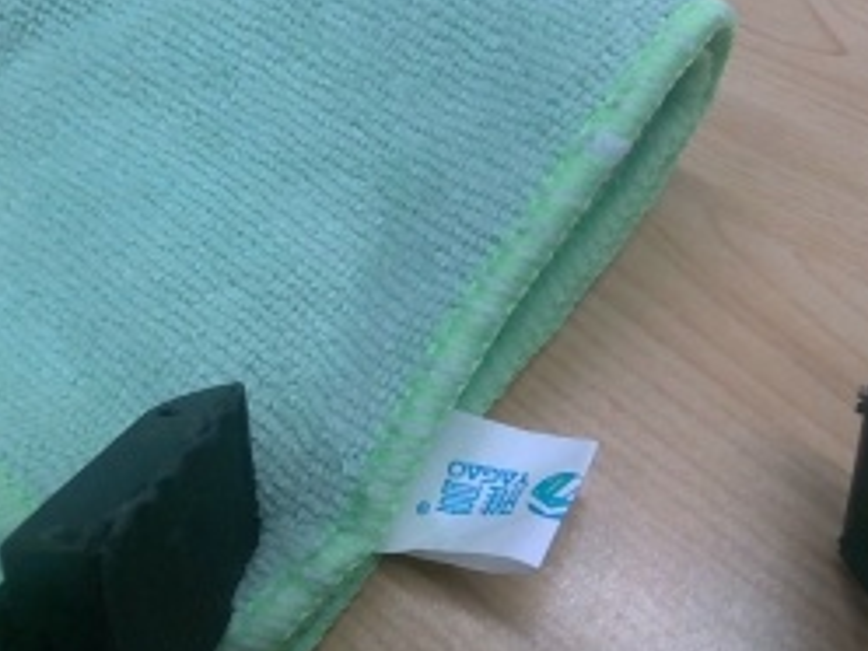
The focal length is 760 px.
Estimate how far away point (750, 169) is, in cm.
13.2
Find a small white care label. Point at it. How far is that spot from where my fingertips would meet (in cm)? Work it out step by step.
Where the fingertips would meet: at (545, 428), depth ≈ 11.2 cm
Small white care label: at (498, 481), depth ≈ 9.0 cm
Ahead = object depth − fingertip depth = 9.0 − 11.2 = -2.2 cm
Right of the fingertips ≈ -0.7 cm
Down from the fingertips ≈ 0.5 cm
Straight-line distance = √(ahead² + right² + down²) = √((-2.2)² + (-0.7)² + 0.5²) = 2.4 cm
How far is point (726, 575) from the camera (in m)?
0.100
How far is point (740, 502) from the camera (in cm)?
10.4
